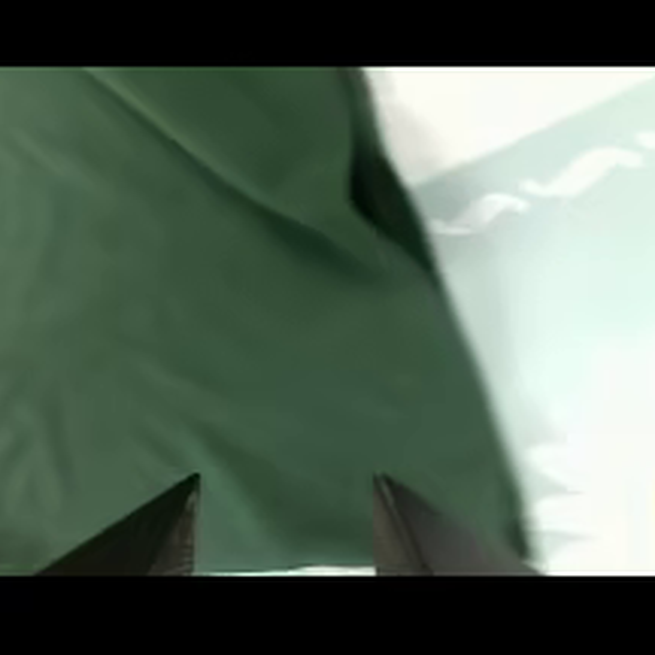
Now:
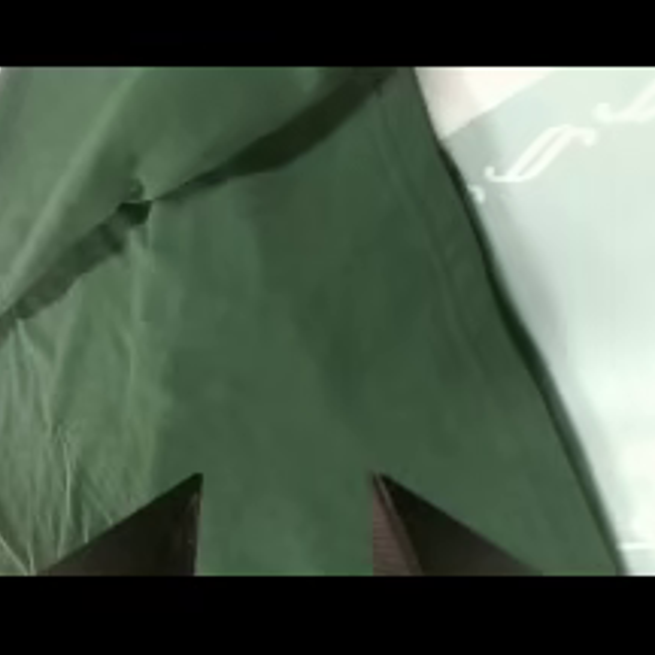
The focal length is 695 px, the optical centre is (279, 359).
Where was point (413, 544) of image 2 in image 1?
on the gripper
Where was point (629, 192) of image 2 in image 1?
[525, 250]
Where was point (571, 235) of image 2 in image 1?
[481, 280]
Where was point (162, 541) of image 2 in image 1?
on the gripper
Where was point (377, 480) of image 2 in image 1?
on the gripper
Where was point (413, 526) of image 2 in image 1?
on the gripper
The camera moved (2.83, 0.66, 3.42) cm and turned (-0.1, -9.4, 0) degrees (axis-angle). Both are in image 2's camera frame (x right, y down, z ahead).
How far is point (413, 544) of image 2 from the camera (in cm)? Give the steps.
Match in image 1: it moves with the camera, so can't triangulate
Depth ≈ 15.4 cm
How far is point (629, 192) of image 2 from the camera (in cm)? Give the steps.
Match in image 1: (525, 250)
Lens distortion: small
Without the rotation = (525, 250) rotated by (0.1, 9.4, 0) degrees = (663, 240)
Disparity in y = 240 - 192 = 48 px
Pixels from centre = 240 - 359 = -119 px
Depth = (focal length × move down - pixels from centre × move ahead) / disparity = (695 × 0.66 - (-119) × 3.42) / 48 = (458.7 - (-406.98)) / 48 = 865.68 / 48 = 18.0 cm
